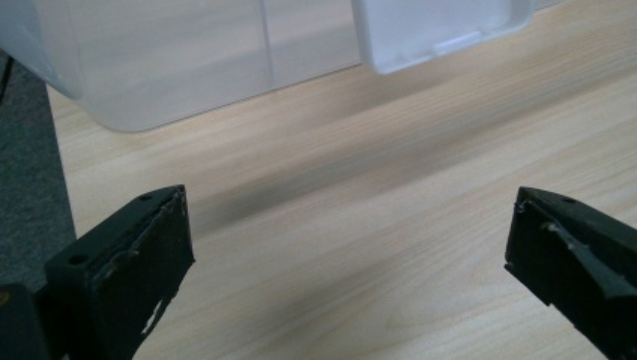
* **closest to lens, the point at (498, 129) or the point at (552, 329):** The point at (552, 329).
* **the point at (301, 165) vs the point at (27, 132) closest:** The point at (301, 165).
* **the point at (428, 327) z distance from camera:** 14.2 cm.
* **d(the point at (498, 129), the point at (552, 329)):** 9.8 cm.
